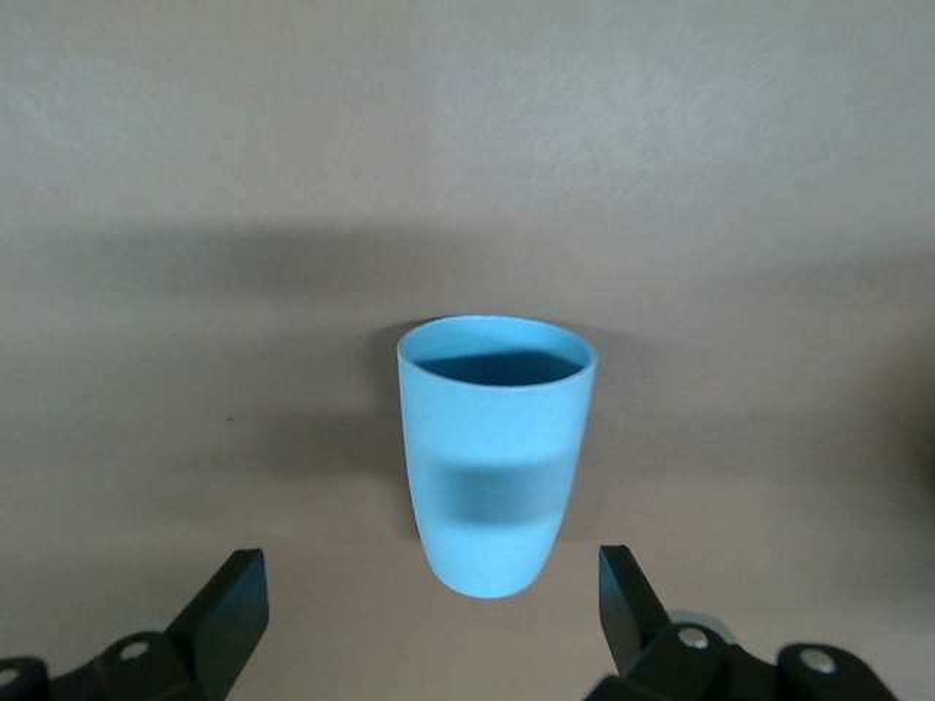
The light-blue cup width? (in centimetres) Roughly is fine.

Approximately 7 centimetres.

Distance of the light-blue cup from the lens? (in centimetres) Roughly is fine.

Approximately 22 centimetres.

From end to end, how long is the light-blue cup? (in centimetres) Roughly is fine.

Approximately 12 centimetres.

